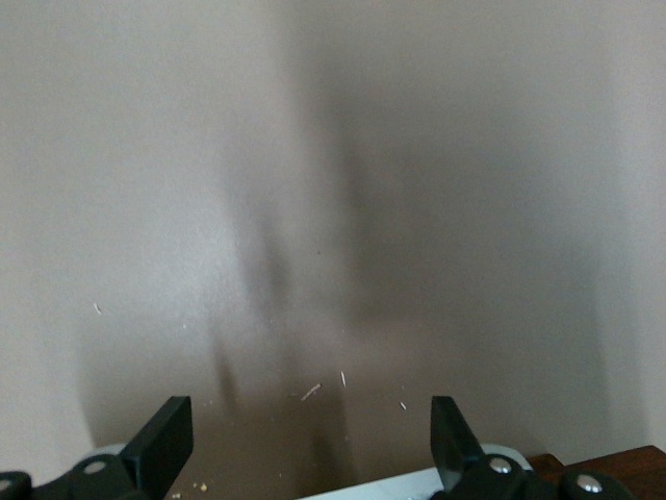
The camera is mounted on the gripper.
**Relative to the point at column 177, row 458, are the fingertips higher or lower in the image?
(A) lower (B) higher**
B

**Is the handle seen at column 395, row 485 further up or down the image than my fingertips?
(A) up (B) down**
B

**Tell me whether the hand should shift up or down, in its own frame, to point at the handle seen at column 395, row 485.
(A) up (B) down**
B

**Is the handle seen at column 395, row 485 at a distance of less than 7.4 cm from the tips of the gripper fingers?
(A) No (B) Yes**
A

